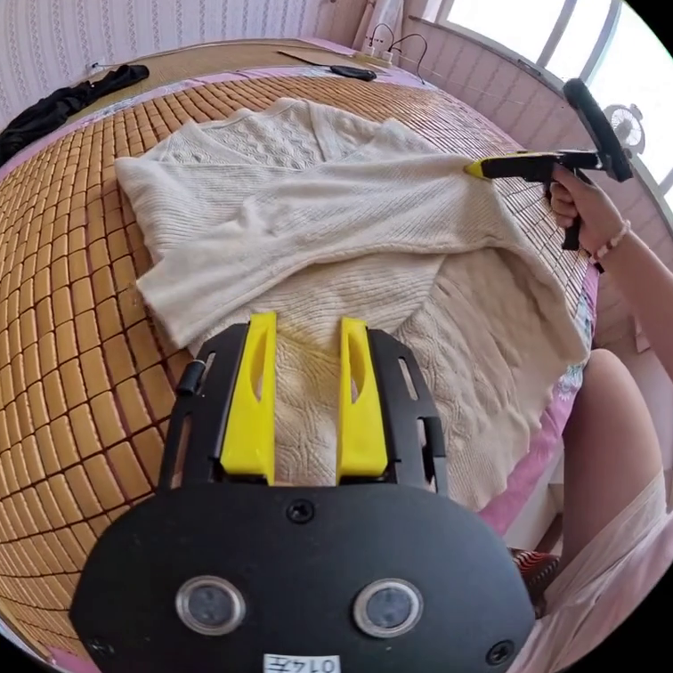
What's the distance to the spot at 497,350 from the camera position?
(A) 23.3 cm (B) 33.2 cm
A
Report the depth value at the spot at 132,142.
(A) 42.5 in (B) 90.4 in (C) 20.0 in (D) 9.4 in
D
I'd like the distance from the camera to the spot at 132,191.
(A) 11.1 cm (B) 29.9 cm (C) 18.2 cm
C
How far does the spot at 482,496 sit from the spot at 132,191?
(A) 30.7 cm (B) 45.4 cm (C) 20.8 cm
B
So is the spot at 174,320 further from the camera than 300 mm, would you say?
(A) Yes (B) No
B
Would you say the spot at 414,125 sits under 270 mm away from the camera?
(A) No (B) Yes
A
